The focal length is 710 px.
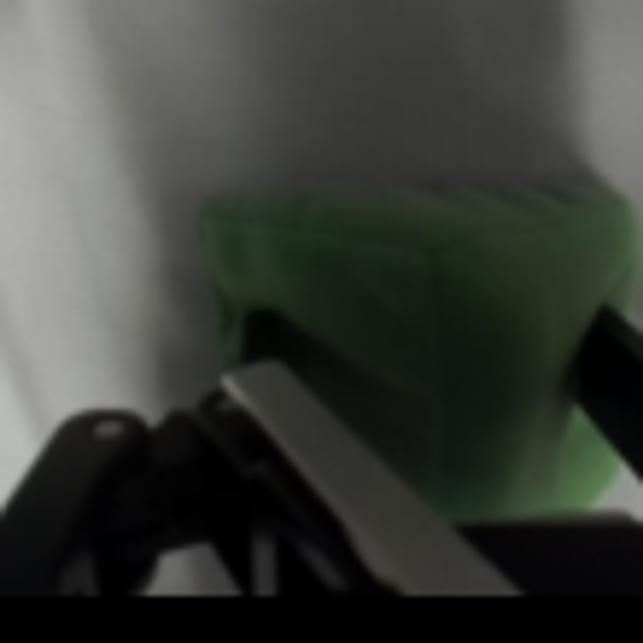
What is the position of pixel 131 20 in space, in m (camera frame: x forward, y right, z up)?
(0.146, -0.041, 0.066)

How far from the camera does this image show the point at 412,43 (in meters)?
0.149

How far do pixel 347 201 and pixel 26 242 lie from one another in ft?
0.256

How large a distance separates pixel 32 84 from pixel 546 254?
116 mm

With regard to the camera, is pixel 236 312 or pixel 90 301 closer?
pixel 236 312

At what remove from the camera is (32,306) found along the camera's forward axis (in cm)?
17.2

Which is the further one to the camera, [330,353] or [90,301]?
[90,301]

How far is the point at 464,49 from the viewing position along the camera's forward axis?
149mm

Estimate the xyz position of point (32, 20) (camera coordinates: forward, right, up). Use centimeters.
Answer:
(14.5, -6.3, 6.6)

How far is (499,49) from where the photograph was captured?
0.491 feet

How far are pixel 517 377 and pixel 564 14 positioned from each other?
7.8 centimetres

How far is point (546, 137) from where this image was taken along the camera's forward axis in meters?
0.157

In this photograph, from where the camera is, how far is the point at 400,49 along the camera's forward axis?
0.489 feet

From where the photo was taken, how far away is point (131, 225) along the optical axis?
164mm

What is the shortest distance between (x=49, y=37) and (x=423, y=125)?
8.5 cm

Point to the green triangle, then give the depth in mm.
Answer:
(417, 312), 132 mm

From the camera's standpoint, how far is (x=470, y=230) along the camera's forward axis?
0.440 feet
